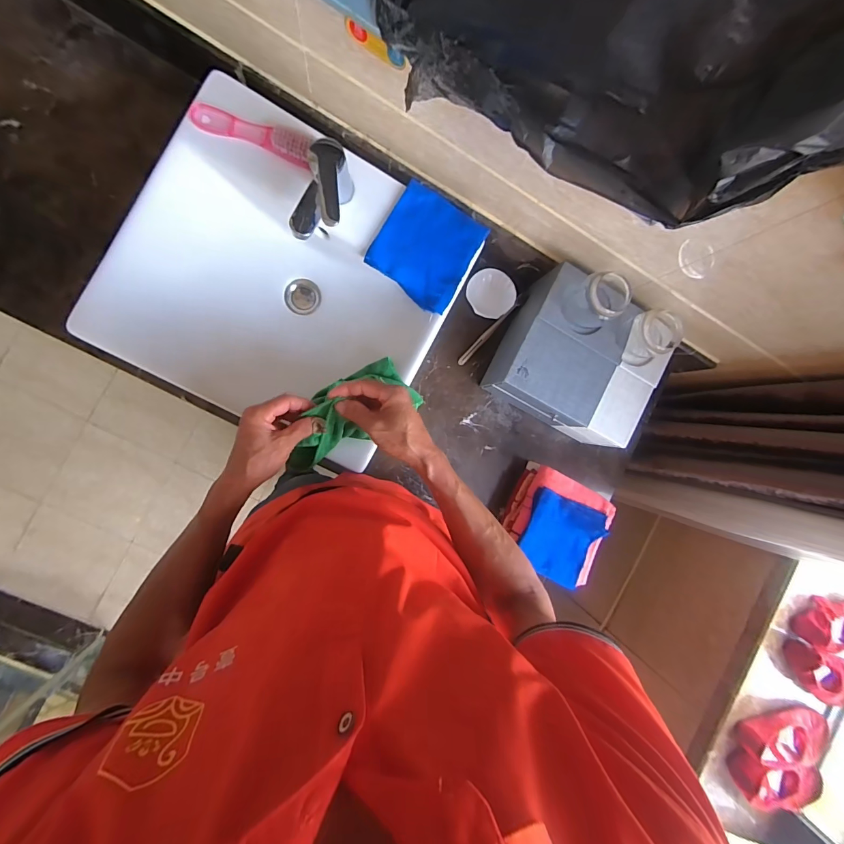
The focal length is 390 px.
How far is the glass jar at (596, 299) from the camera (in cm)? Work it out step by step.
Edges: (565, 319), (626, 280)
Physical span ≈ 11.4 cm
Span in the image = √((626 - 565)² + (319 - 280)²) = 72 px
Distance from the camera = focal length × physical span / span in the image = 390 × 11.4 / 72 = 61.8 cm
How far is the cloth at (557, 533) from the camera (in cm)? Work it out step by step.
Edges: (576, 501), (543, 578)
Physical span ≈ 15.1 cm
Span in the image = √((576 - 543)² + (578 - 501)²) = 84 px
Distance from the camera = focal length × physical span / span in the image = 390 × 15.1 / 84 = 70.1 cm
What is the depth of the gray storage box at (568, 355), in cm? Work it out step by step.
Edges: (624, 278), (547, 425)
Physical span ≈ 30.5 cm
Span in the image = √((624 - 547)² + (425 - 278)²) = 166 px
Distance from the camera = focal length × physical span / span in the image = 390 × 30.5 / 166 = 71.7 cm
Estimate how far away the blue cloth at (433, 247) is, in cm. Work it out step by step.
Edges: (454, 204), (402, 289)
Physical span ≈ 15.8 cm
Span in the image = √((454 - 402)² + (289 - 204)²) = 100 px
Distance from the camera = focal length × physical span / span in the image = 390 × 15.8 / 100 = 61.6 cm
